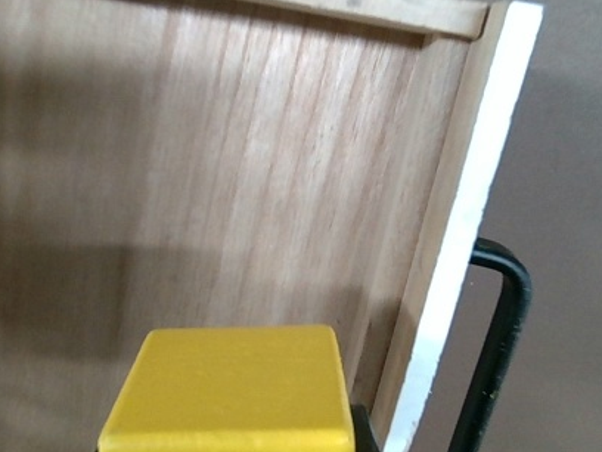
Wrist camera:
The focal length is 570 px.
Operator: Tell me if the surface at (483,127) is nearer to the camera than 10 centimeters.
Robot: no
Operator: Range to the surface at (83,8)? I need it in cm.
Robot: Estimated at 18.7 centimeters.
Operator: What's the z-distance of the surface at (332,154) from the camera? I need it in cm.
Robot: It's about 20.0 centimeters away.
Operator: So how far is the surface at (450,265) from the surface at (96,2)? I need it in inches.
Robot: The distance is about 5.6 inches.
